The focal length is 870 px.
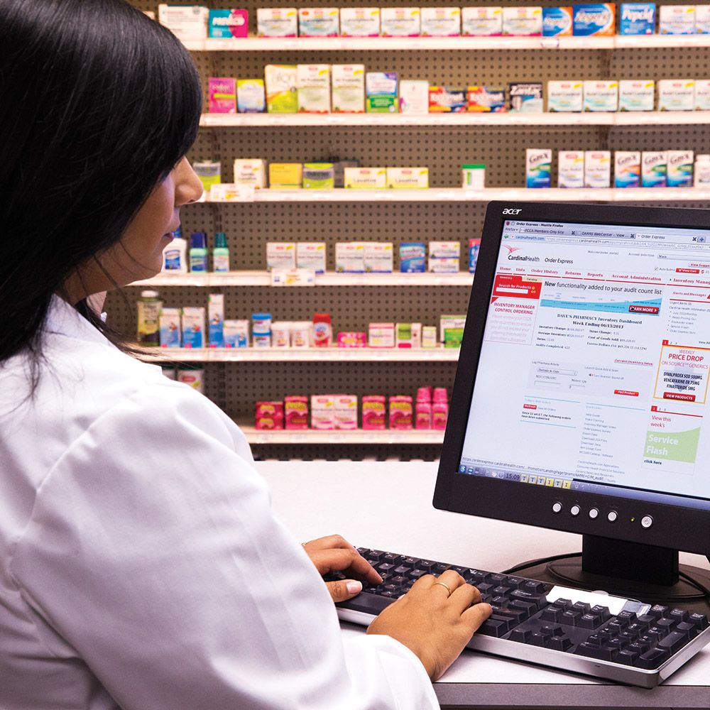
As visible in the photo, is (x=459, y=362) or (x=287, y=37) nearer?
(x=459, y=362)

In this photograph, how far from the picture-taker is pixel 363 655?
74 centimetres

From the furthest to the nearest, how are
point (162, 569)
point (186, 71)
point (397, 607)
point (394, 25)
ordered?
point (394, 25) > point (397, 607) > point (186, 71) > point (162, 569)

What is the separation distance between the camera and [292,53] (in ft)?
13.4

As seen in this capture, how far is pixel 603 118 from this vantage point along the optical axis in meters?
3.72

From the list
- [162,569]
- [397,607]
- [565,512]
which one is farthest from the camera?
[565,512]

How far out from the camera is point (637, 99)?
3.77 meters

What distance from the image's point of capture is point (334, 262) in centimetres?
430

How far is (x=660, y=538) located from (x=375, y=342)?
293 centimetres

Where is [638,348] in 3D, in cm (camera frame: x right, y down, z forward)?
(35, -1, 107)

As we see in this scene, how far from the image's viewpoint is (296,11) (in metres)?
3.73

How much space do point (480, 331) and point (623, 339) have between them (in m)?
0.18

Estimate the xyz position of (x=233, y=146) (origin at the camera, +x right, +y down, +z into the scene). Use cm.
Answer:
(-58, -101, 422)

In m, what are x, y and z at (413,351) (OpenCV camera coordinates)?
(0.26, -0.02, 3.86)

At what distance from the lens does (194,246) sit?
12.9ft

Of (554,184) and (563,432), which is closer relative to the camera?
(563,432)

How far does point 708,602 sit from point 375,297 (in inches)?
130

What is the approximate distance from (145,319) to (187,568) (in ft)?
11.4

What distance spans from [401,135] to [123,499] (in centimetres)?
379

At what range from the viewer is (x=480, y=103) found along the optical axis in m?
3.77

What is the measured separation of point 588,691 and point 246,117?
3292mm

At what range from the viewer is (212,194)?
3.80 meters

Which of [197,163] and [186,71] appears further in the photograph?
[197,163]
